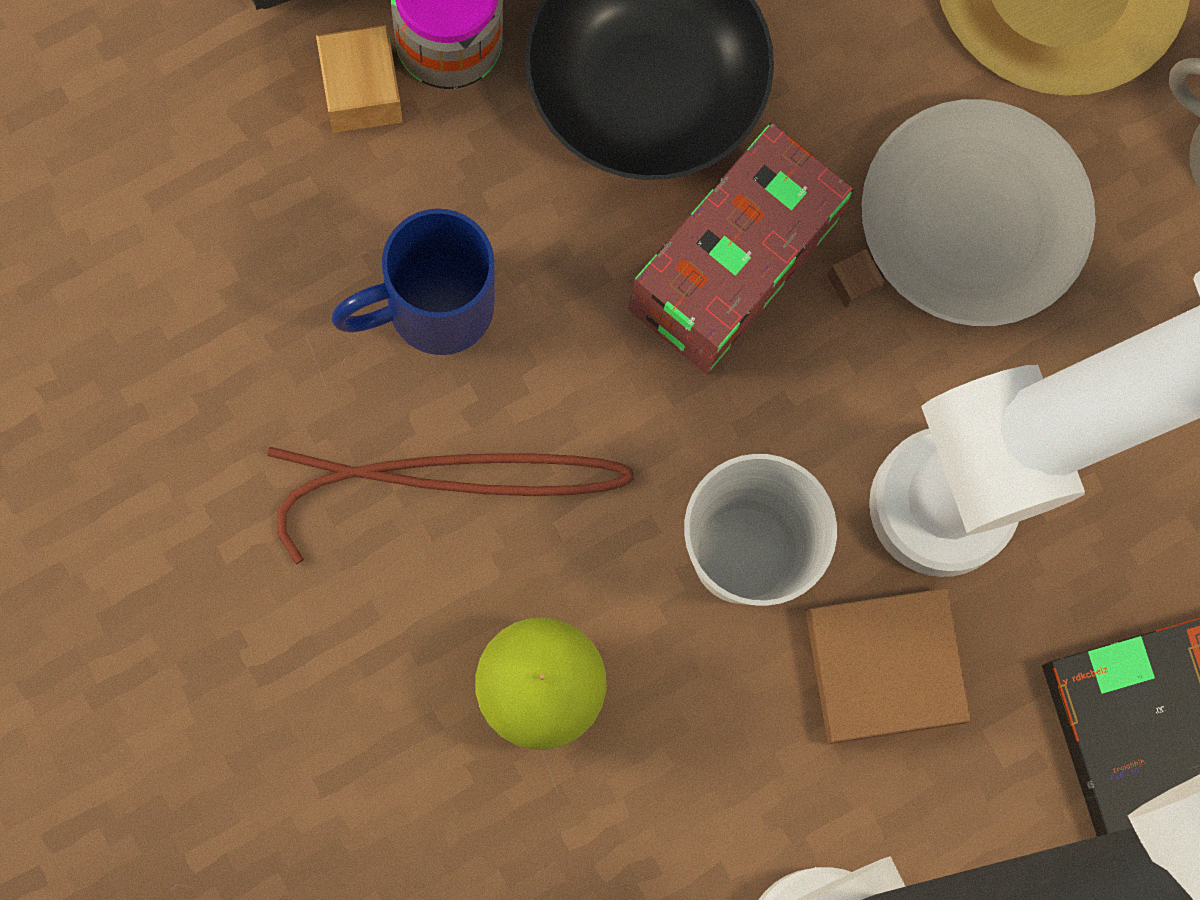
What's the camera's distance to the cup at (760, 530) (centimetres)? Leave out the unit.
151

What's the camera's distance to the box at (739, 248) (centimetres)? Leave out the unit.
147

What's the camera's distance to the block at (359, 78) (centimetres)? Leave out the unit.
151

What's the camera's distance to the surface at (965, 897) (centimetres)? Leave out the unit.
107

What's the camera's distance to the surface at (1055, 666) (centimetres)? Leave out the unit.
148

